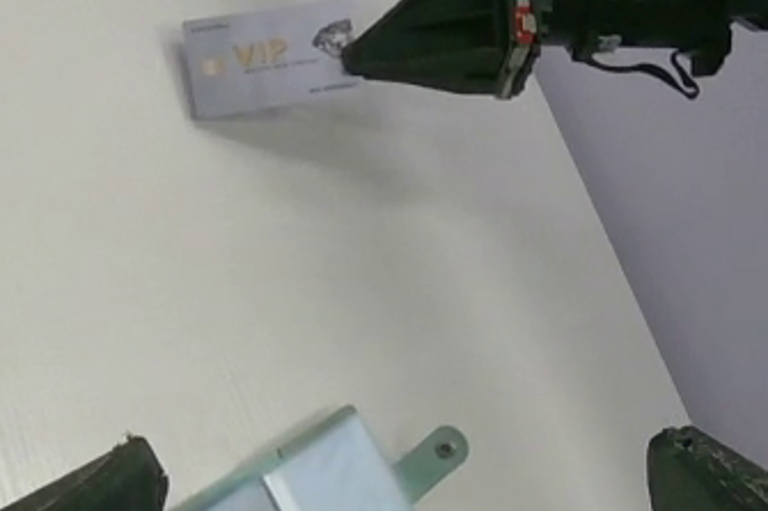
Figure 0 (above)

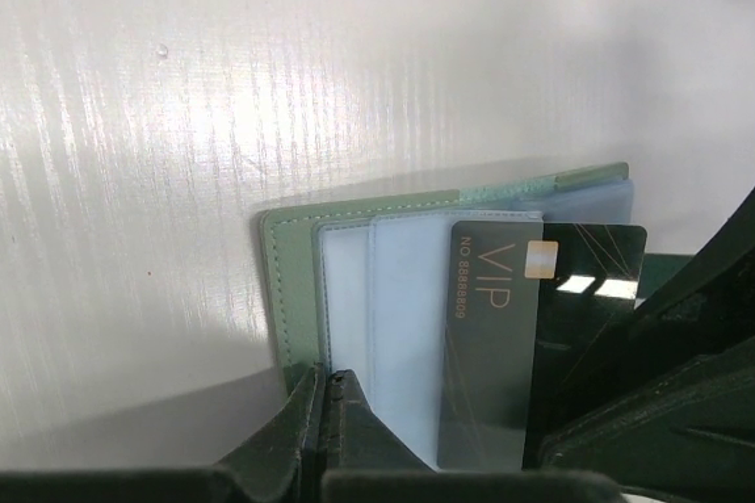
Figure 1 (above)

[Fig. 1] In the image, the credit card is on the right.
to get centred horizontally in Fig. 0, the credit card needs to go right.
